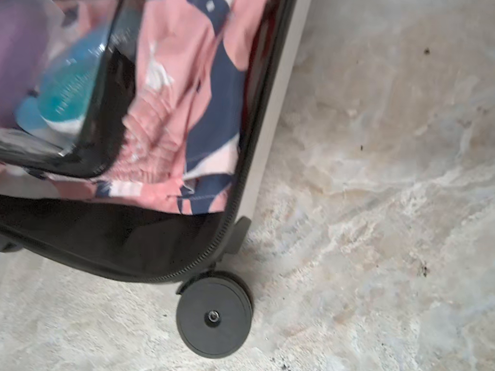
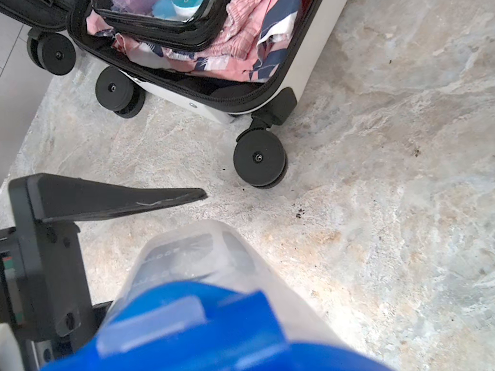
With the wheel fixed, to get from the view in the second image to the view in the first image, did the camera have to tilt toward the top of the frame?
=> yes
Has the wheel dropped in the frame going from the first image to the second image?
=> no
